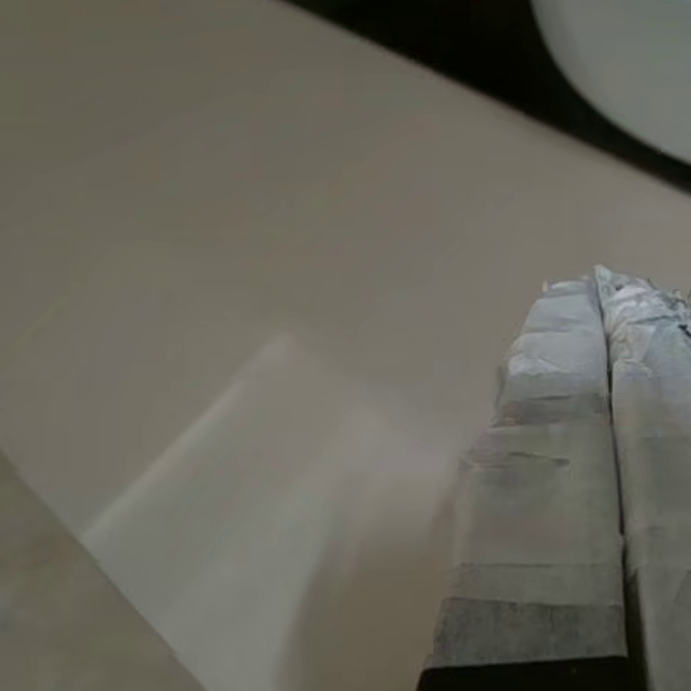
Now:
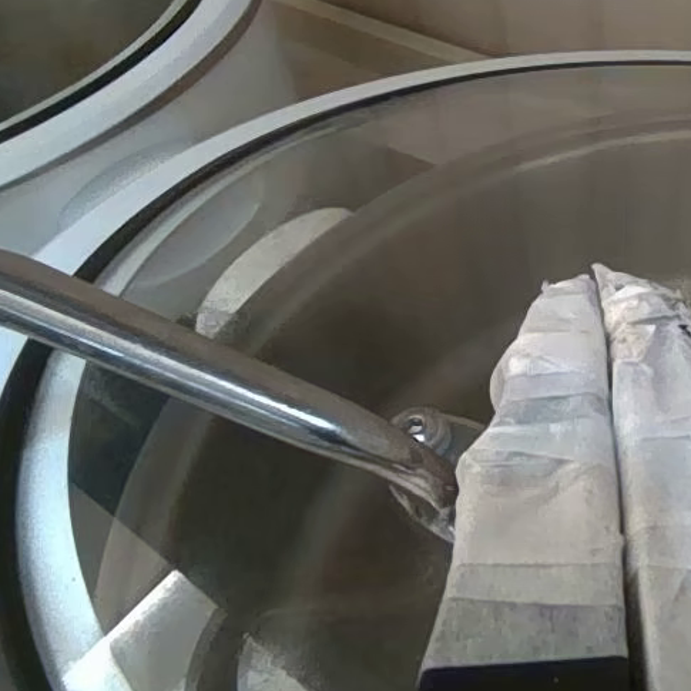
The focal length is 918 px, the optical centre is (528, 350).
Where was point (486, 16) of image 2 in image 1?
out of view
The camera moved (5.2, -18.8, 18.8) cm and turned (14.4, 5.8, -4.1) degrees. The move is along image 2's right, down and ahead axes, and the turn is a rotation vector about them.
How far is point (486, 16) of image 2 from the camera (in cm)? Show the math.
Same point in image 1: out of view, so can't triangulate
Estimated depth ~ 58.3 cm
